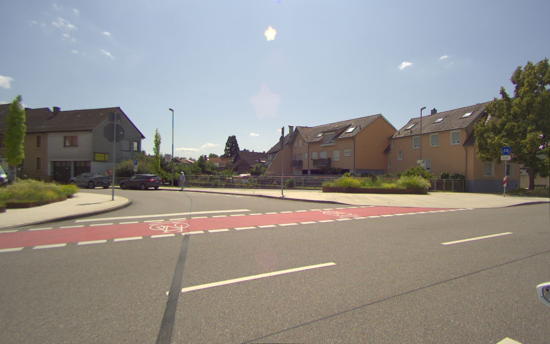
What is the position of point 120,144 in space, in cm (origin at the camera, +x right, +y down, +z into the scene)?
(-2097, -381, 3770)

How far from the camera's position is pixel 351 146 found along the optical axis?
133 ft

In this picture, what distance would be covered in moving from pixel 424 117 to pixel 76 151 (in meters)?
45.3

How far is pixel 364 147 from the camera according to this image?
4058 centimetres

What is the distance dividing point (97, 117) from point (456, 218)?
129 feet

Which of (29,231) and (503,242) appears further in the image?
(29,231)

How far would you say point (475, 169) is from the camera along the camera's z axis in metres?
29.8

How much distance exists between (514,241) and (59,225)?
11313mm

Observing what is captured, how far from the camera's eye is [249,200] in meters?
14.4

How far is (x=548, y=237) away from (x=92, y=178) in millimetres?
33345

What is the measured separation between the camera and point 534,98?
71.3 ft

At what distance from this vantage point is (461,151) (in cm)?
3067

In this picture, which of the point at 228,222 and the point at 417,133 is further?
the point at 417,133

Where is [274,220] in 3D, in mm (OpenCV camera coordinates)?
(-77, 1380, 8713)

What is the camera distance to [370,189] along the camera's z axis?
1861 centimetres

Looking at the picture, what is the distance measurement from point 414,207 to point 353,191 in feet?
21.1

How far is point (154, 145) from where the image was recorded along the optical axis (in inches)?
1359

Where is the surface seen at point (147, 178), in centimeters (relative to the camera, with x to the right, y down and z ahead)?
(-1253, 39, 2730)

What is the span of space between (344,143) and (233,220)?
35592 mm

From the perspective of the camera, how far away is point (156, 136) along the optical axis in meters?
34.8

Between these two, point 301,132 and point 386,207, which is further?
point 301,132

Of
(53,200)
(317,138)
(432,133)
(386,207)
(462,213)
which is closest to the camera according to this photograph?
(462,213)

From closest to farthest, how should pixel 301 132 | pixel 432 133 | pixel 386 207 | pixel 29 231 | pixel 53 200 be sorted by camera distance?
1. pixel 29 231
2. pixel 386 207
3. pixel 53 200
4. pixel 432 133
5. pixel 301 132
